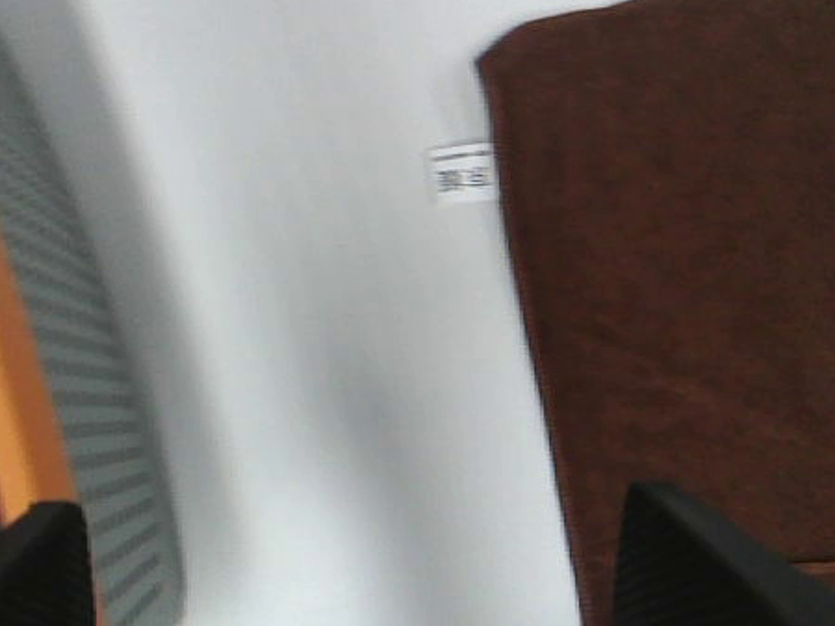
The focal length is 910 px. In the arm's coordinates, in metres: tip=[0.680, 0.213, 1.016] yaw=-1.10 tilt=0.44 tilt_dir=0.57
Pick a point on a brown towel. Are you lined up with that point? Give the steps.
Brown towel: at (722, 155)
Spot straight below the gripper: (359, 439)
Gap right in the image ≈ 0.162 m
Gap up in the image ≈ 0.132 m
Image right, in the arm's axes = (cos(yaw), sin(yaw)) = (cos(-1.10), sin(-1.10)) = (0.454, -0.891)
Image up, in the arm's axes = (-sin(yaw), cos(yaw)) = (0.891, 0.454)
Move = gap right × image right + gap up × image up = 0.162 × (0.454, -0.891) + 0.132 × (0.891, 0.454) = (0.191, -0.084) m
New position = tip + move = (0.680, 0.213) + (0.191, -0.084) = (0.871, 0.129) m
Distance to move = √(0.191² + (-0.084)²) = 0.209 m
Lined up (within 0.02 m)? 0.209 ≥ 0.02, so no
